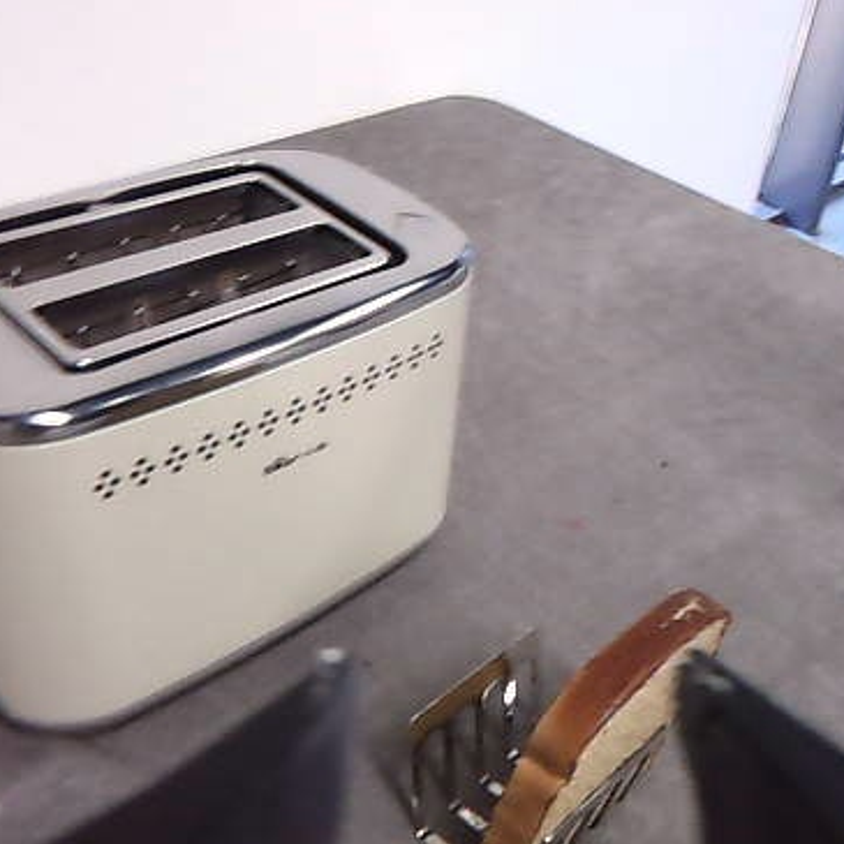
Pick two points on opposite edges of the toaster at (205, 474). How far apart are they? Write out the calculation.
Real size ≈ 21.9 cm
Edge pixels: (113, 185), (260, 643)
Apparent size = sqrt((260 - 113)^2 + (643 - 185)^2) = 481 px
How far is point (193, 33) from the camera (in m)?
0.86
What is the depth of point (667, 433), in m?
0.70
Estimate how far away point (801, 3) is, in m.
1.54
